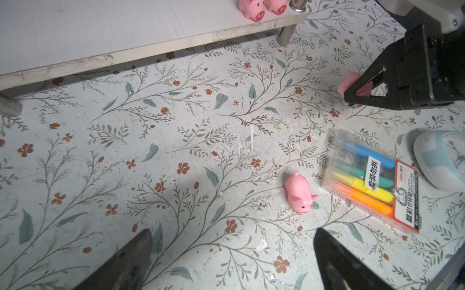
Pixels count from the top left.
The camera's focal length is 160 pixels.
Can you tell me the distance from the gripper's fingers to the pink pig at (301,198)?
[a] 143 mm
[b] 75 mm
a
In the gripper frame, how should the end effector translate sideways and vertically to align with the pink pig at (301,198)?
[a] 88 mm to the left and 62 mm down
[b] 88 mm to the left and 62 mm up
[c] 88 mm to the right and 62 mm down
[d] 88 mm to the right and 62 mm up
c
